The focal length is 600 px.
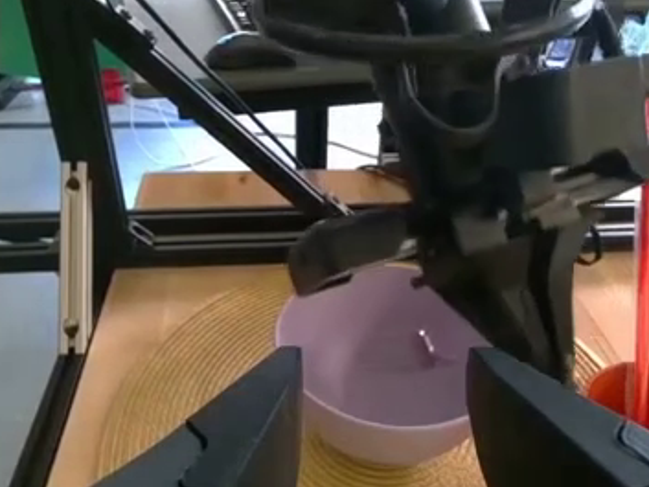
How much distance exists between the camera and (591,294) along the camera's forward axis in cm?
52.6

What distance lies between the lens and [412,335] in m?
0.426

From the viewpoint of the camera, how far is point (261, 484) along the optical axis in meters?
0.071

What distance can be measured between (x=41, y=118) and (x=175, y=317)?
270.9cm

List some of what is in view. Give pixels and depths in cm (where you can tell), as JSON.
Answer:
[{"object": "lavender bowl", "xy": [381, 386], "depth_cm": 41.9}, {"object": "red straw", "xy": [642, 239]}]

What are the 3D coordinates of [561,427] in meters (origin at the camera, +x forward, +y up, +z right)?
(0.071, -0.022, 0.029)

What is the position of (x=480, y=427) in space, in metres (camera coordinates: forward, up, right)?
(0.095, -0.030, 0.025)

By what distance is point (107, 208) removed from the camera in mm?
506

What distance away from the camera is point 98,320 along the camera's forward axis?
1.588 feet

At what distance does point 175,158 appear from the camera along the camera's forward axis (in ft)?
7.711

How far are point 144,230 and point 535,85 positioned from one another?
0.412 metres

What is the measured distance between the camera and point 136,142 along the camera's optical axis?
2473 millimetres

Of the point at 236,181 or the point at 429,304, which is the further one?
the point at 236,181

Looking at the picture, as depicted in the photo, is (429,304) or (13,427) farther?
(13,427)

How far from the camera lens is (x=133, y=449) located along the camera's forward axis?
0.380m

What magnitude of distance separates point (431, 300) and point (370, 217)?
8.00 inches

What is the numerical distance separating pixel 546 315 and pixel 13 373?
1553mm

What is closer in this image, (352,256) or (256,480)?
(256,480)
